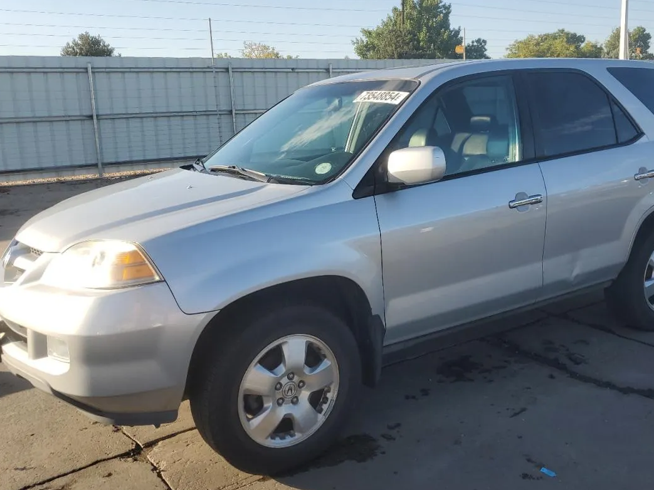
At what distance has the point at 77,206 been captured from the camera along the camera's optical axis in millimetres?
3493

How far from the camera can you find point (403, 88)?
3654 millimetres

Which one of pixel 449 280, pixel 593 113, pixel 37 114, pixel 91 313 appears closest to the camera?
pixel 91 313

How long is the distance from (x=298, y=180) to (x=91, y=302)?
1.18 m

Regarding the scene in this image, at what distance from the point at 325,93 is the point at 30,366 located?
7.60 ft

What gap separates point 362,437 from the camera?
11.4ft

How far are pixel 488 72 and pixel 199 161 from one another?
1.85 meters

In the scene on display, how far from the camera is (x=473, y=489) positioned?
297 centimetres

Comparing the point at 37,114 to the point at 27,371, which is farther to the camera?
the point at 37,114

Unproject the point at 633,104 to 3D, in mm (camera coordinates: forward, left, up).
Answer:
(4477, -2062, 947)

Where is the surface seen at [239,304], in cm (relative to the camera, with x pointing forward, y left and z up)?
(291, 37, -25)

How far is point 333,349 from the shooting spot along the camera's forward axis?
311cm

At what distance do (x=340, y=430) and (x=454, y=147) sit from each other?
5.26 ft

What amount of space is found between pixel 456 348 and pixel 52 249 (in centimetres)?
274

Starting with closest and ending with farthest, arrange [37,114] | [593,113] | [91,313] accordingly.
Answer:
[91,313]
[593,113]
[37,114]

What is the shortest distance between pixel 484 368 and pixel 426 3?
228ft

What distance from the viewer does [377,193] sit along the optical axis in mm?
3268

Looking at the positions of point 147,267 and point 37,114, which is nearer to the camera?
point 147,267

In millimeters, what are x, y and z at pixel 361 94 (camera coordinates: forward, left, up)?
(3862, -198, 858)

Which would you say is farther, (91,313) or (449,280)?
(449,280)

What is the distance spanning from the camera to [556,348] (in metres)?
4.55

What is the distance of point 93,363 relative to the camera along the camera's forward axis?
267 centimetres

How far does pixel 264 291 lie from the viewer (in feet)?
9.70
